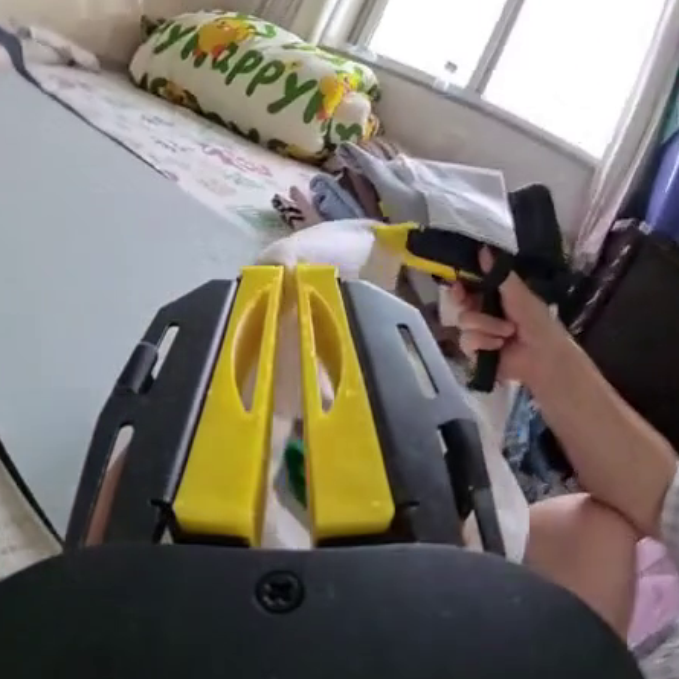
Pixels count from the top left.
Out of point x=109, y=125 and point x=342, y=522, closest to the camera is point x=342, y=522.
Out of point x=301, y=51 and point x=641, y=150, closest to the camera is point x=641, y=150.
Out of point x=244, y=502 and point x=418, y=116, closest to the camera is point x=244, y=502.
